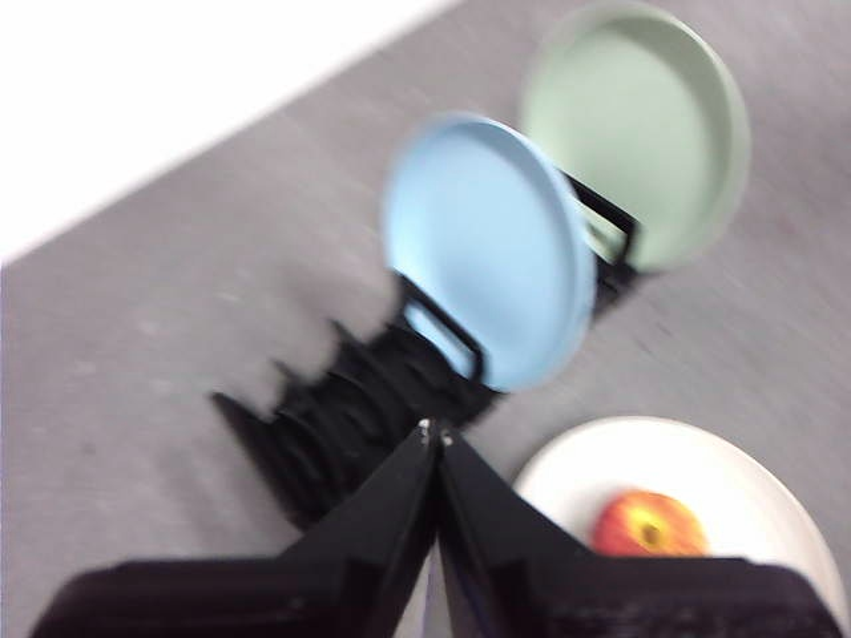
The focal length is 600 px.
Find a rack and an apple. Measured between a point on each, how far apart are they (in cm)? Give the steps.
Rack: pixel (346, 412), depth ≈ 48.6 cm
Apple: pixel (649, 524), depth ≈ 36.4 cm
Difference in the image plane ≈ 20.6 cm
Depth difference = 48.6 - 36.4 = 12.2 cm
Distance = sqrt(difference in the image plane^2 + depth difference^2) = sqrt(20.6^2 + 12.2^2) = 23.9 cm
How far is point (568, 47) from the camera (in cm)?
49.8
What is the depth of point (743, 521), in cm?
40.6
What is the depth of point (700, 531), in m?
0.36
